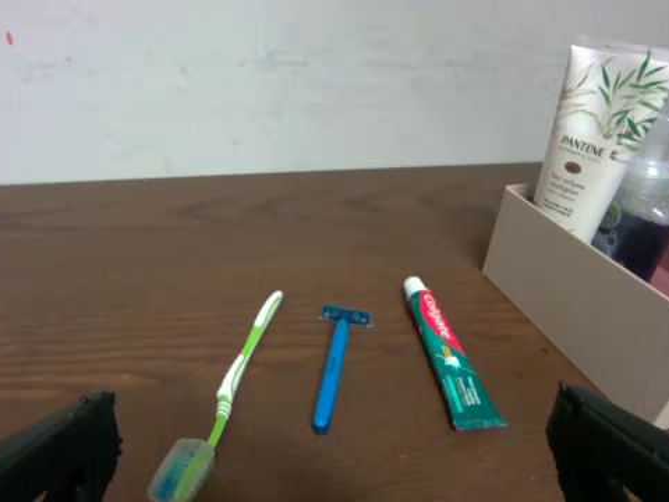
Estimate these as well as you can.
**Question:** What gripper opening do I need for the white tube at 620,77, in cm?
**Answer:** From the image, the width of the white tube at 620,77 is estimated at 6.2 centimetres.

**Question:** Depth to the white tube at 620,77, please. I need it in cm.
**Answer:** The distance from the camera to the white tube at 620,77 is 29.3 centimetres.

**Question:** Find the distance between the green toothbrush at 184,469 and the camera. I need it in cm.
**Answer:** The estimated depth of the green toothbrush at 184,469 from the camera is 24.5 centimetres.

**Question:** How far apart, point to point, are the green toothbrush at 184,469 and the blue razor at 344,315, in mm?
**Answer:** distance from the green toothbrush at 184,469 to the blue razor at 344,315 is roughly 164 millimetres

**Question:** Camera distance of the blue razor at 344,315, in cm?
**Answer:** The camera sees the blue razor at 344,315 at a depth of 36.3 centimetres.

